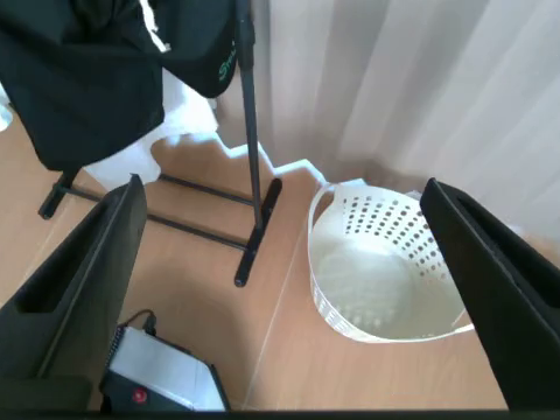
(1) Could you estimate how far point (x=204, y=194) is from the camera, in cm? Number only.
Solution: 132.2
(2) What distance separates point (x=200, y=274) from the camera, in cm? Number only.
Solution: 121.1
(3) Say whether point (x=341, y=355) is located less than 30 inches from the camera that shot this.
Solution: no
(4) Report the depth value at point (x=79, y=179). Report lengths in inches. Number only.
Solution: 52.8
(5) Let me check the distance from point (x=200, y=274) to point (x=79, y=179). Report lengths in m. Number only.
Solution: 0.587
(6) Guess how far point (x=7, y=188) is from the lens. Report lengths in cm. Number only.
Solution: 130.2
